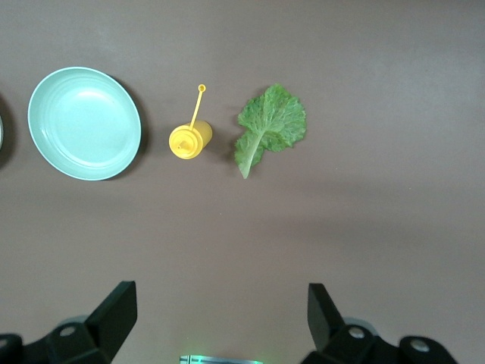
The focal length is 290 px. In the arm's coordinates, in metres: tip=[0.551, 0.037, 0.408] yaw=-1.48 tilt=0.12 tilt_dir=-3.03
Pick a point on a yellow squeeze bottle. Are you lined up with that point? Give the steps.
Yellow squeeze bottle: at (189, 138)
Where the gripper would land: (236, 164)
Error right in the picture: about -0.060 m
Error up in the picture: about 0.064 m
Picture right, in the arm's axes = (cos(yaw), sin(yaw)) = (cos(-1.48), sin(-1.48)) = (0.091, -0.996)
Picture up, in the arm's axes = (-sin(yaw), cos(yaw)) = (0.996, 0.091)
Move = error right * picture right + error up * picture up = -0.060 * (0.091, -0.996) + 0.064 * (0.996, 0.091) = (0.058, 0.066) m
New position = tip + move = (0.551, 0.037) + (0.058, 0.066) = (0.609, 0.103) m
Length of the move = sqrt(0.058^2 + 0.066^2) = 0.088 m
Lined up (within 0.02 m)? 0.088 >= 0.02, so no
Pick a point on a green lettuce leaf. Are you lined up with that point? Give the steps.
Green lettuce leaf: at (273, 117)
Where the gripper would land: (236, 164)
Error right in the picture: about 0.068 m
Error up in the picture: about 0.088 m
Picture right, in the arm's axes = (cos(yaw), sin(yaw)) = (cos(-1.48), sin(-1.48)) = (0.091, -0.996)
Picture up, in the arm's axes = (-sin(yaw), cos(yaw)) = (0.996, 0.091)
Move = error right * picture right + error up * picture up = 0.068 * (0.091, -0.996) + 0.088 * (0.996, 0.091) = (0.094, -0.060) m
New position = tip + move = (0.551, 0.037) + (0.094, -0.060) = (0.645, -0.023) m
Length of the move = sqrt(0.094^2 + (-0.060)^2) = 0.112 m
Lined up (within 0.02 m)? 0.112 >= 0.02, so no
